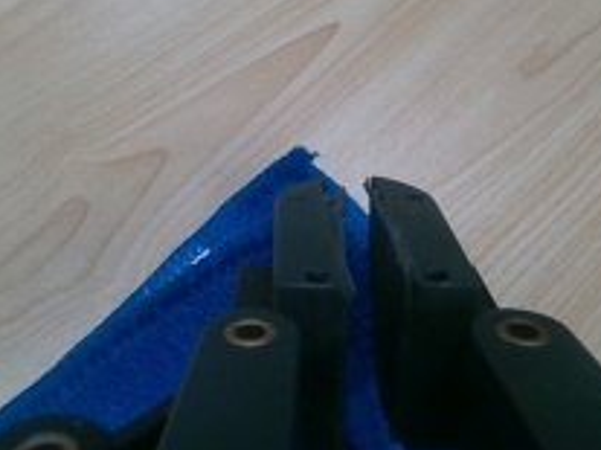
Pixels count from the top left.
The z-distance from the camera to the spot at pixel (111, 364) is 139 millimeters.
Of the spot at pixel (436, 181) and the spot at pixel (239, 239), the camera is farther from the spot at pixel (436, 181).
The distance between the lens and the spot at pixel (120, 94) is 179 millimeters.
The spot at pixel (175, 442) sits 56 millimeters from the camera.
The spot at pixel (306, 79) has a depth from the camera of 192 millimeters.
The distance between the lens and the spot at pixel (361, 24) is 204 millimeters.
The 3D distance between the spot at pixel (120, 94) and the spot at pixel (175, 442) comes to 141 millimeters.
